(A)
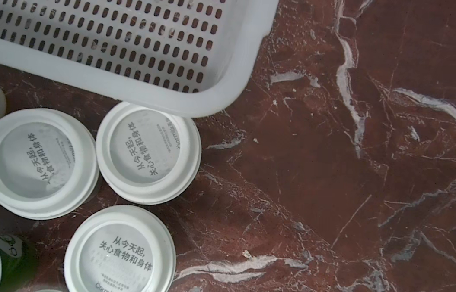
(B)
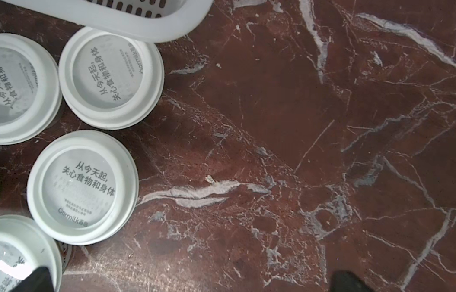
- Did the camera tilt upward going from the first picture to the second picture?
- no
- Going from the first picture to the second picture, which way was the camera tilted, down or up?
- down
